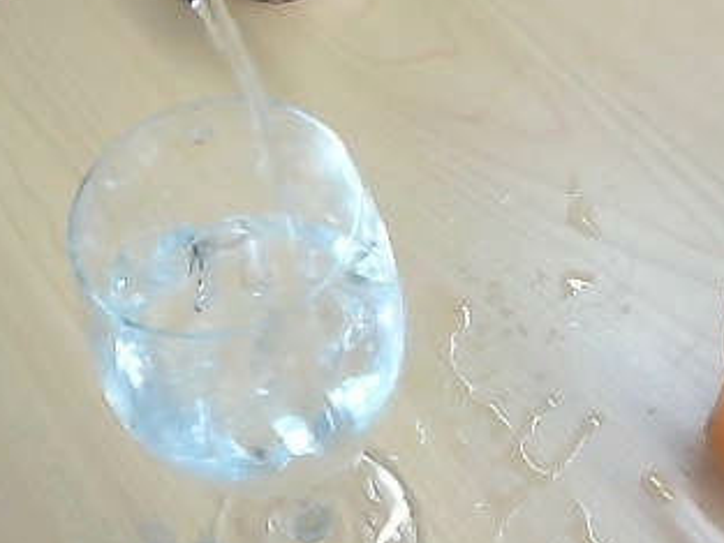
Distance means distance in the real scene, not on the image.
> Pixel (651, 128) to pixel (357, 56), how far?
5.7 inches
> Could you estimate how far pixel (324, 262) is from the camera?
9.7 inches
> How much farther from the viewer is pixel (357, 56) than pixel (313, 206)?
10.8 inches
> Could you work out the distance between pixel (56, 70) and pixel (313, 206)?
13.1 inches
> Which is the far one, pixel (359, 363) or pixel (68, 98)?
Pixel (68, 98)
> Length of the straight line joining pixel (324, 262) and pixel (359, 363)?
1.1 inches
> the depth at pixel (56, 70)?
20.9 inches
